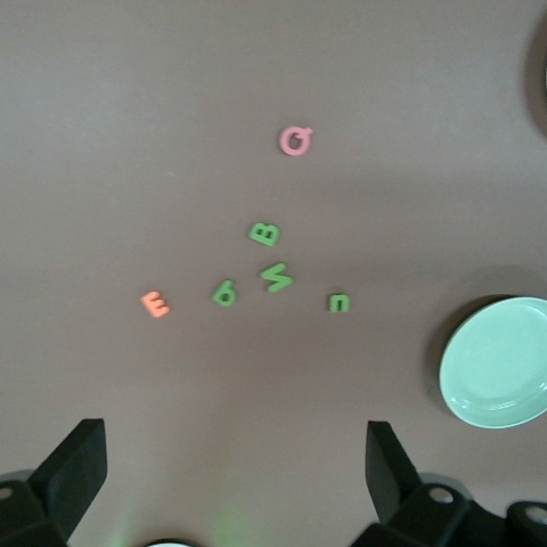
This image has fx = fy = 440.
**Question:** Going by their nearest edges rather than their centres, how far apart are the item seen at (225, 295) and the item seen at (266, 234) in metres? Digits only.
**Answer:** 0.057

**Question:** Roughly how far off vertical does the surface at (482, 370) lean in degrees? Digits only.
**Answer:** 89

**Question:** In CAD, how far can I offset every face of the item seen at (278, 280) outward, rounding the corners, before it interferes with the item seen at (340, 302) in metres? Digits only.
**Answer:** 0.054

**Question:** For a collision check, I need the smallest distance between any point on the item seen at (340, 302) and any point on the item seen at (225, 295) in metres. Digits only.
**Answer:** 0.121

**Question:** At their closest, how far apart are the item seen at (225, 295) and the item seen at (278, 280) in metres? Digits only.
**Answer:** 0.035

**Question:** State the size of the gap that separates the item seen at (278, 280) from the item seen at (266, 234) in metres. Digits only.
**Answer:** 0.025

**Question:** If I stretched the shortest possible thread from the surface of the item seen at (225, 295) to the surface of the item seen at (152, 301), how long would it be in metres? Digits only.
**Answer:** 0.056

